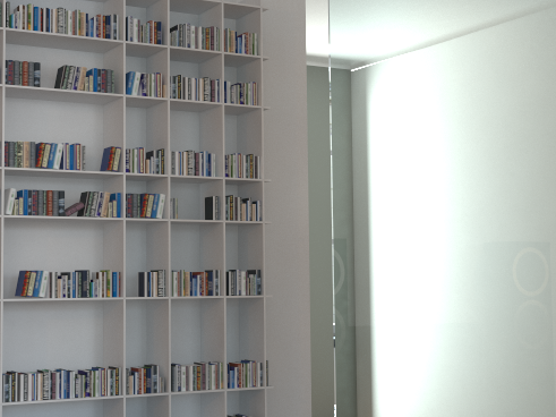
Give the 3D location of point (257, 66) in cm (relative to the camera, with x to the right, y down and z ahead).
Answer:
(-9, -64, 453)

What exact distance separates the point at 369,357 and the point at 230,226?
2570 mm

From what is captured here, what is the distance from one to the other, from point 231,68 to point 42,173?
1.11 m

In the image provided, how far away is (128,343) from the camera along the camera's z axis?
432 centimetres

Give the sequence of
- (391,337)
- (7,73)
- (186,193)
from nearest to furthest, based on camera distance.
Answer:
(391,337) < (7,73) < (186,193)

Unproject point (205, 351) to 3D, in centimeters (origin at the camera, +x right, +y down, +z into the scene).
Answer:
(-32, 64, 446)

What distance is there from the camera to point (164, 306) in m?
4.22

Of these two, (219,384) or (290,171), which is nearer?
(219,384)

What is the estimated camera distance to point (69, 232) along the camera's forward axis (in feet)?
13.8

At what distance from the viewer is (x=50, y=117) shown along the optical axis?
13.8 ft

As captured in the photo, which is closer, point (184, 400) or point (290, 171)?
point (184, 400)

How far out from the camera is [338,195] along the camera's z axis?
221cm

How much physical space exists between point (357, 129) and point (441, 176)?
0.95 feet

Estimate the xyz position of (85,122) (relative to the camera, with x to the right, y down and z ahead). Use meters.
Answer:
(-0.83, -0.37, 4.28)

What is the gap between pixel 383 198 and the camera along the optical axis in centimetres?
207

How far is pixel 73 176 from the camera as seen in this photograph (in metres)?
4.15

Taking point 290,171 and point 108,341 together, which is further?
point 290,171

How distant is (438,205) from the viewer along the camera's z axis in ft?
6.32

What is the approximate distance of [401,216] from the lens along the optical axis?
202 cm

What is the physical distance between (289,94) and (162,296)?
1247 mm

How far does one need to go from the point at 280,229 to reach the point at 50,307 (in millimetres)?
1189

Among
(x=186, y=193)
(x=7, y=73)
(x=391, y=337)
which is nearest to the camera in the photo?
(x=391, y=337)

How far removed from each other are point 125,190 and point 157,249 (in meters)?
0.33
